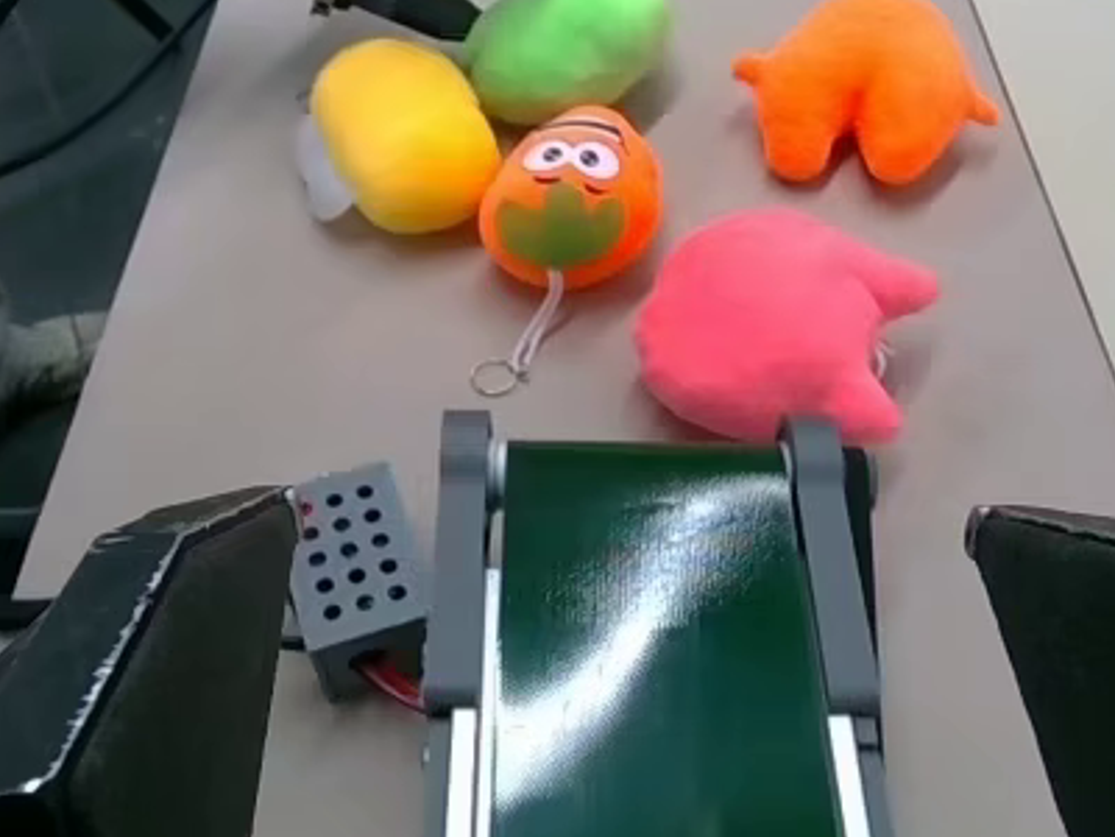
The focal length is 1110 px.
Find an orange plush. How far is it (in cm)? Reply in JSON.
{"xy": [873, 59], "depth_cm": 46.8}
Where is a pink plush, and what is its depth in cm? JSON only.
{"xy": [770, 305], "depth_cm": 37.5}
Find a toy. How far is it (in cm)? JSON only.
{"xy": [397, 143], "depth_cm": 43.0}
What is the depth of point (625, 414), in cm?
40.6
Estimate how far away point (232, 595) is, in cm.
8.2
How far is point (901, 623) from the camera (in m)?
0.357
